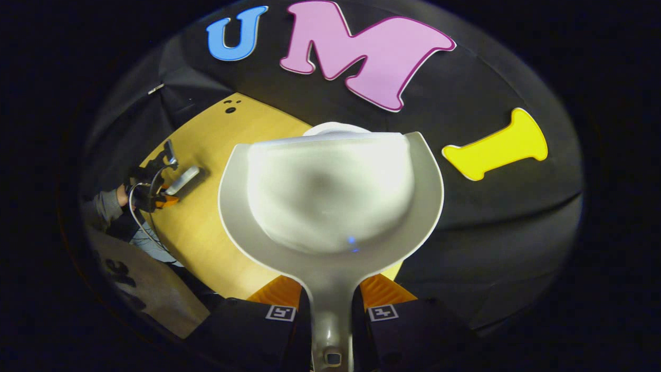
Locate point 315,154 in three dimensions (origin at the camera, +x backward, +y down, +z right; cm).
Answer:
(-17.2, -3.7, -1.5)

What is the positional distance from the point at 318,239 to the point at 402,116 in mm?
300

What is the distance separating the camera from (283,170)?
0.574 ft

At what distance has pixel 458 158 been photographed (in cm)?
28.2

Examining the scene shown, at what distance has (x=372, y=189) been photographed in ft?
0.552

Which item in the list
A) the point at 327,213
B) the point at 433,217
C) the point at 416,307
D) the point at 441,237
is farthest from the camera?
the point at 441,237

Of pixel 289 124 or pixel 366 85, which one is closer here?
pixel 366 85

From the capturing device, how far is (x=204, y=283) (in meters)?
0.294

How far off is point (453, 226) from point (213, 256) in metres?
0.790

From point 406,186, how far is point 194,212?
1.730ft

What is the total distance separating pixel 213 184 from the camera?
424mm

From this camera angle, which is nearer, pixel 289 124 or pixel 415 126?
pixel 415 126

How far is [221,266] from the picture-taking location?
334 millimetres

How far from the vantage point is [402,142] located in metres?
0.167

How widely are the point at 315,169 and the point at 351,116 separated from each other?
268mm

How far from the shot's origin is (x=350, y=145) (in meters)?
0.168

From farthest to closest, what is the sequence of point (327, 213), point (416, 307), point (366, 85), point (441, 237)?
point (441, 237) → point (366, 85) → point (327, 213) → point (416, 307)

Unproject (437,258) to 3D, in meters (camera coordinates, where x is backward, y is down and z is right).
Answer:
(-0.473, 0.295, 0.389)

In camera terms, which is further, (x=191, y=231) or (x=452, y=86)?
(x=191, y=231)

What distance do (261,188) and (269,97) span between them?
0.437m

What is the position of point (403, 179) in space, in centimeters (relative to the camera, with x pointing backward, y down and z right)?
(-16.4, -0.8, 7.6)

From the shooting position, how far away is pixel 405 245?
0.119 meters

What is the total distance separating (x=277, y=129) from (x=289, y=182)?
1.460ft
